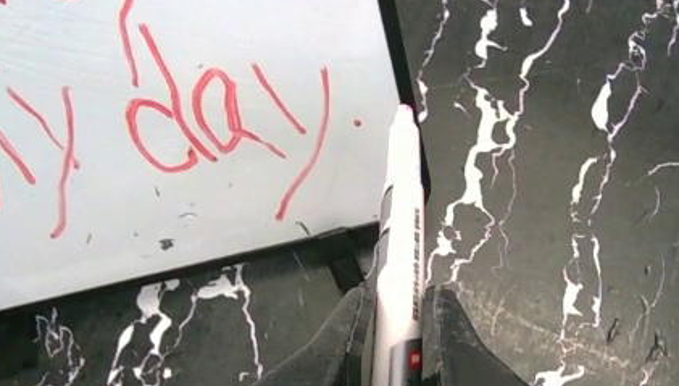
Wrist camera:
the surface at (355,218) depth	12.2 inches
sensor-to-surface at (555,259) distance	12.8 inches
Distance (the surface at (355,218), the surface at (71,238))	4.6 inches
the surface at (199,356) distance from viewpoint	13.2 inches
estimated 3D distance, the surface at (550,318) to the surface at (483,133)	3.9 inches
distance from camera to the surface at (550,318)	12.5 inches
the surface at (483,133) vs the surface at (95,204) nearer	The surface at (95,204)
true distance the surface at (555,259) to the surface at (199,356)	6.9 inches
